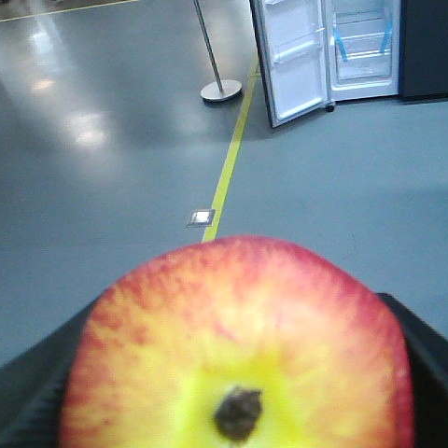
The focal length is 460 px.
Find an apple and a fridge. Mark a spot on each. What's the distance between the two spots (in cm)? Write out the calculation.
Apple: pixel (232, 341), depth ~ 8.0 cm
Fridge: pixel (328, 51), depth ~ 234.0 cm
Offset in the image plane ~ 92.2 cm
Depth offset = 234.0 - 8.0 = 226.0 cm
Total distance = sqrt(offset in the image plane**2 + depth offset**2) = sqrt(92.2**2 + 226.0**2) = 244.1 cm
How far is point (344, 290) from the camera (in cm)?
8.9
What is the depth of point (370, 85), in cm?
250.7
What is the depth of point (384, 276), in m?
1.585
